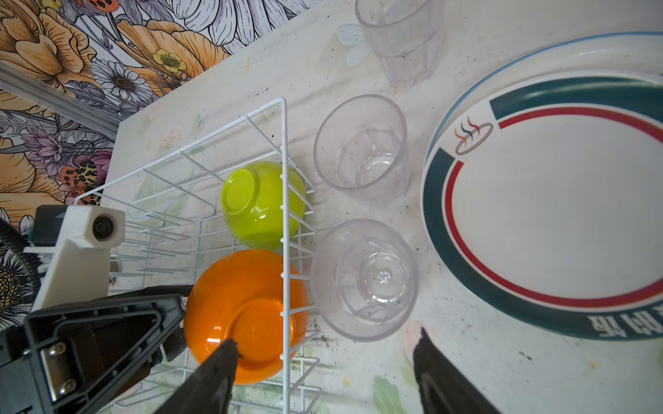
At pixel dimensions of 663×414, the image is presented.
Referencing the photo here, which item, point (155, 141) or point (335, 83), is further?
point (155, 141)

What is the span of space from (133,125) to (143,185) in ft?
0.733

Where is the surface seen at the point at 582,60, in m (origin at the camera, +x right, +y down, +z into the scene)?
(0.196, -0.114, 0.178)

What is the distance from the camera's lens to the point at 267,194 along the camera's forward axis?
0.843 feet

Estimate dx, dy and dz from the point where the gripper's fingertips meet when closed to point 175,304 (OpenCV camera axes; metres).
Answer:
(-0.095, 0.001, 0.055)

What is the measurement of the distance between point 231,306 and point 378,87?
11.69 inches

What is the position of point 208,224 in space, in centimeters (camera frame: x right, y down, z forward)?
(-20.3, 0.9, 40.4)

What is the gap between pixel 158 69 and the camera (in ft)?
1.793

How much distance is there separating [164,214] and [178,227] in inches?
2.12

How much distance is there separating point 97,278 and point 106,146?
29.98 inches

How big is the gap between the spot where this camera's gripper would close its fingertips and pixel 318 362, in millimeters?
195

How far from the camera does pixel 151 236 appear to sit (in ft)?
1.577

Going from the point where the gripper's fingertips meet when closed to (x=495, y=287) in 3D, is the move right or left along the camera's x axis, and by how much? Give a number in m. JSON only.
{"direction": "right", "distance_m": 0.124}

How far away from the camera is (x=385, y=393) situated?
0.228 m

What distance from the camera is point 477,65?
0.834ft

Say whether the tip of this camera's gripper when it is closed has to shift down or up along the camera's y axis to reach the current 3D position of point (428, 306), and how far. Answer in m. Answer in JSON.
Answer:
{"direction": "down", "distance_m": 0.030}

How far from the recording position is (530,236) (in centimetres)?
17.7

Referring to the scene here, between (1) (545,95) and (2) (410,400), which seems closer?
(1) (545,95)

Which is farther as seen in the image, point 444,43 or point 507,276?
point 444,43

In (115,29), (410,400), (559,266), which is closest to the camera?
(559,266)

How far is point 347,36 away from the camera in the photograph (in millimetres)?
351

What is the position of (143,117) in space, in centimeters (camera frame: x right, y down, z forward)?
(-48.5, -25.6, 62.2)

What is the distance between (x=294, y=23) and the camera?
41.4 centimetres

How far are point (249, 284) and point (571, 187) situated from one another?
252mm

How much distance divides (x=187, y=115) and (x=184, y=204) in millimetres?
203

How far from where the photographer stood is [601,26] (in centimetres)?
21.2

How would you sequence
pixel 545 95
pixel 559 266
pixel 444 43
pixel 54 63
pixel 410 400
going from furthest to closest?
pixel 54 63
pixel 444 43
pixel 410 400
pixel 545 95
pixel 559 266
